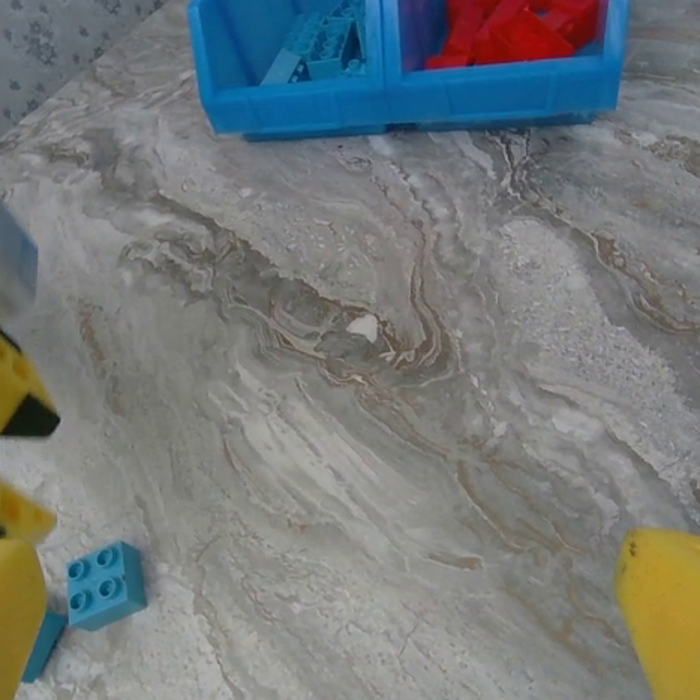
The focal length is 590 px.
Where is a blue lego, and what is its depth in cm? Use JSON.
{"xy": [105, 580], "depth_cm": 28.8}
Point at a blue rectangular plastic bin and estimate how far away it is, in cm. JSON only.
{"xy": [239, 18], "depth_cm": 49.0}
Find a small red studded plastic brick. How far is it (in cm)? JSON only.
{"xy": [579, 6], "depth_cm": 44.4}
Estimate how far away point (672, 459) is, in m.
0.273
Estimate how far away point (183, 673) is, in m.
0.274
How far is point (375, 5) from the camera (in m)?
0.393
